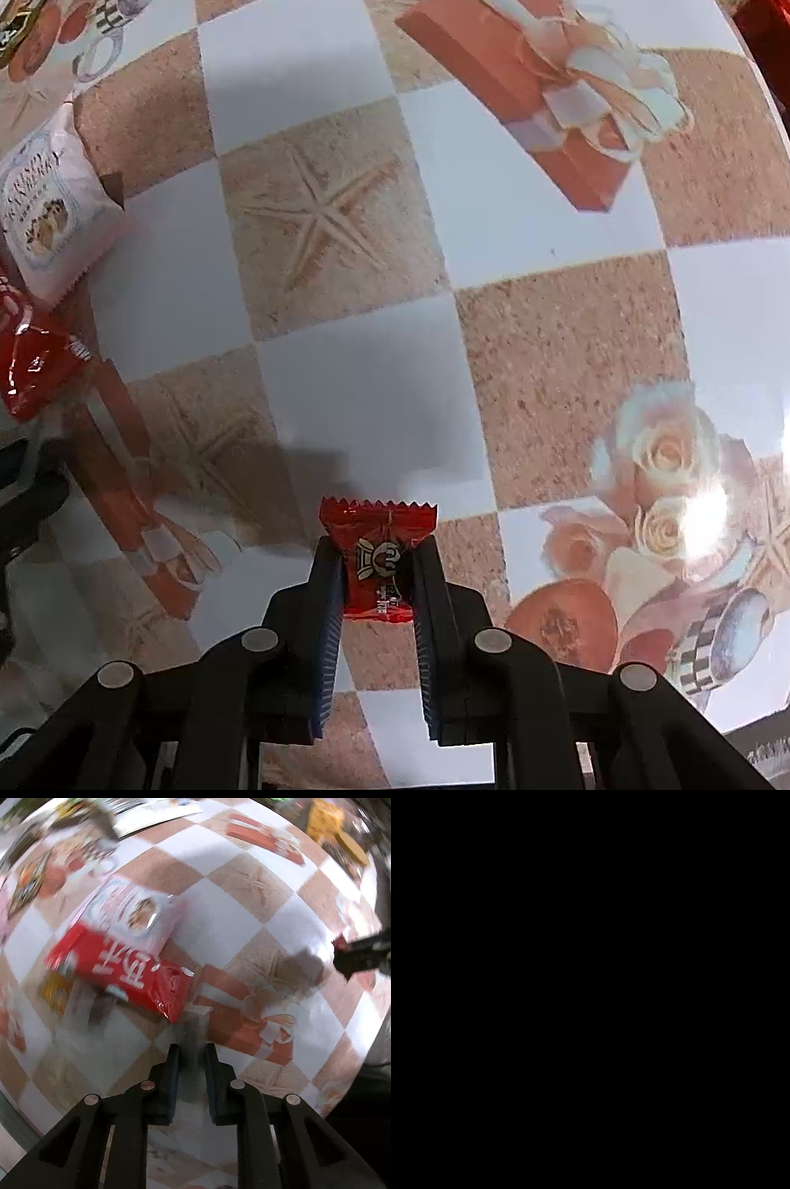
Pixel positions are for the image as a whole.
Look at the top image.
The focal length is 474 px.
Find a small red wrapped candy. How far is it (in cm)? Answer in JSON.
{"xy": [378, 517], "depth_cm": 11.8}
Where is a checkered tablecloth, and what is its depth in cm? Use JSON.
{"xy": [566, 334], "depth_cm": 14.6}
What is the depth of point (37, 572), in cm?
21.5
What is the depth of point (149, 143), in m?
0.156
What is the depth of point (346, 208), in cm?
15.0
